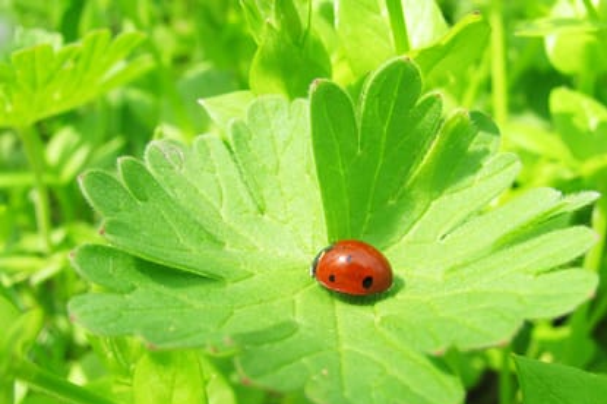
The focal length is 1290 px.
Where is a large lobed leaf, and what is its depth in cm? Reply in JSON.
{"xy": [272, 232], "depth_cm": 11.5}
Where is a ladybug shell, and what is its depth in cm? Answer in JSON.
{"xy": [353, 268], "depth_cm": 10.7}
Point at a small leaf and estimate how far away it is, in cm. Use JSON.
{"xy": [173, 398], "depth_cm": 11.3}
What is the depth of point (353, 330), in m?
0.105
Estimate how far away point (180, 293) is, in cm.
10.5
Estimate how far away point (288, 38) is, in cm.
12.4
